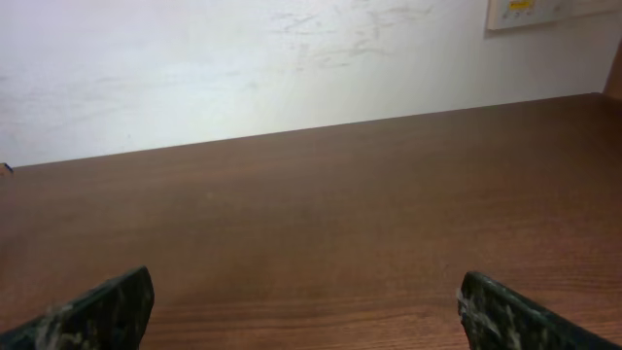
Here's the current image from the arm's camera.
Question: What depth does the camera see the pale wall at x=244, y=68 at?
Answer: about 55.8 centimetres

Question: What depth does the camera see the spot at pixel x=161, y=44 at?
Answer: about 53.4 centimetres

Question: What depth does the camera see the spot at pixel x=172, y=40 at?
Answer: about 53.2 centimetres

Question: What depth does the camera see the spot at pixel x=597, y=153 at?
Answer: about 42.2 centimetres

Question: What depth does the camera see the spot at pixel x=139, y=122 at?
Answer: about 60.4 centimetres

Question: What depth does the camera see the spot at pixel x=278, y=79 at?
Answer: about 56.9 centimetres

